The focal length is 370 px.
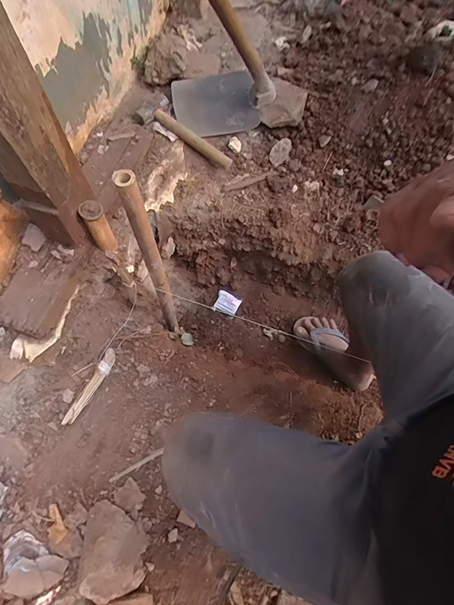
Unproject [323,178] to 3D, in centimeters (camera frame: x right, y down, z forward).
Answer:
(27.6, -35.5, 104.1)

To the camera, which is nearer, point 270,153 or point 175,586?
point 175,586

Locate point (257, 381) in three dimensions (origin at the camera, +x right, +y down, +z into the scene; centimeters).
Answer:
(7.3, 18.6, 86.0)

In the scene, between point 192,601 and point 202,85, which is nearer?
point 192,601

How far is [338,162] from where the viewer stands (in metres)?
1.042

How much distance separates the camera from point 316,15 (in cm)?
143.4

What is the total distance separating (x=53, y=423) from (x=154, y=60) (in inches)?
39.99

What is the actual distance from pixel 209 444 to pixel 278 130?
93.4 centimetres

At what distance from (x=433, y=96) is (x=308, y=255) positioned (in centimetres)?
51.4

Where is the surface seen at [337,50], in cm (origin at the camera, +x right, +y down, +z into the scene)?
(34.7, -78.7, 114.3)

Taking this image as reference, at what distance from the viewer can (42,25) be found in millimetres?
688

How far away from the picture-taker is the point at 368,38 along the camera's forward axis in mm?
1083

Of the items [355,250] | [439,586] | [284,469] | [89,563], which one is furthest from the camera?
[355,250]

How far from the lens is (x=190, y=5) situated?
1.261m

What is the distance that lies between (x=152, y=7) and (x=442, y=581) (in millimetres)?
1461

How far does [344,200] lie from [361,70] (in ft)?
1.297

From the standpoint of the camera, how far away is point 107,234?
799mm

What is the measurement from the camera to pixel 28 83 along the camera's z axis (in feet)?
1.730

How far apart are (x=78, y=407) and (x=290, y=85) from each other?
1059 millimetres

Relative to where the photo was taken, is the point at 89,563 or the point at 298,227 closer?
the point at 89,563

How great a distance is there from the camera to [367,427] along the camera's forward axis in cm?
82.0

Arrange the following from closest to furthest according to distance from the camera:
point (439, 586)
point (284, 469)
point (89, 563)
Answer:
point (439, 586), point (284, 469), point (89, 563)

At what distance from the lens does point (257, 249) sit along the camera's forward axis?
1.049m
